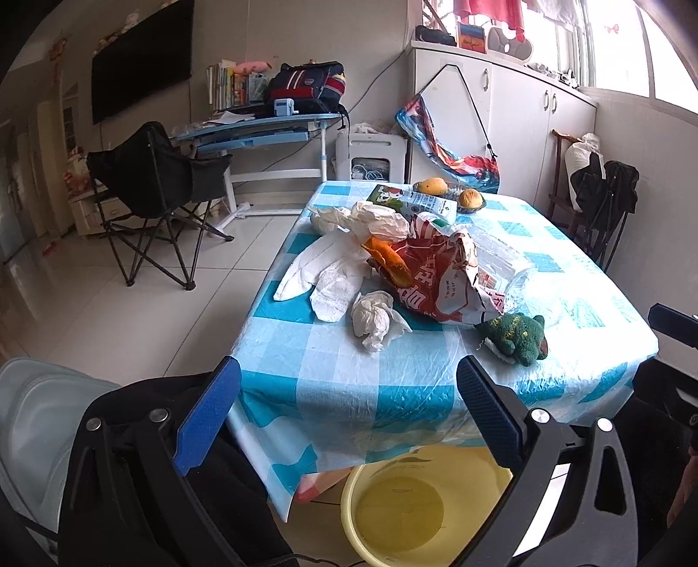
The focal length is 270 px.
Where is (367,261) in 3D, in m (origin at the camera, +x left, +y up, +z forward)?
(-0.020, 0.023, 0.273)

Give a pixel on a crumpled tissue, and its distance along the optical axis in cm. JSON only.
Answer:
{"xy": [375, 321], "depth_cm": 19.9}

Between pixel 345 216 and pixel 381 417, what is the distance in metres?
0.181

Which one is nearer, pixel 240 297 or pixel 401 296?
pixel 401 296

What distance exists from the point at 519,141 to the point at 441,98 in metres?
0.488

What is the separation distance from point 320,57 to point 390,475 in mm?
1770

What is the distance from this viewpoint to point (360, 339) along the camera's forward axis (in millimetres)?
207

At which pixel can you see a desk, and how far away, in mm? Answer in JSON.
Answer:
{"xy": [262, 127], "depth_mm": 1020}

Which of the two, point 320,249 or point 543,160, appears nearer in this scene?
point 320,249

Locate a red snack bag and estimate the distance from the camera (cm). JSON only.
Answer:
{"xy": [432, 279], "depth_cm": 22.3}

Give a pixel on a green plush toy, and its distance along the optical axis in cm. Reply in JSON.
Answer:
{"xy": [515, 334], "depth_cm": 17.5}

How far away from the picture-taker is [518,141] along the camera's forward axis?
107.0 centimetres

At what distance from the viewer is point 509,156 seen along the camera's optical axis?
1.130 m

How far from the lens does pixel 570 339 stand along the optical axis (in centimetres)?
19.1

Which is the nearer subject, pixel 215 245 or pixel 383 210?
pixel 383 210

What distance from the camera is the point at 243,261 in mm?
1116

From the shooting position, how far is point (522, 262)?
8.09 inches

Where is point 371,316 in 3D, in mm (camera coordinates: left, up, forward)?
(-18, -26, 205)

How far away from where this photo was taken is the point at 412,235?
27.4 centimetres

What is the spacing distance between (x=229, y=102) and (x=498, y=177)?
59.48 inches

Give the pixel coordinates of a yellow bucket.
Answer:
[419, 510]

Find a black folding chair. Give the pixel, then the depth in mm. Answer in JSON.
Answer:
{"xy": [157, 192], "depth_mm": 715}

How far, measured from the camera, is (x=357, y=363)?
0.614 ft
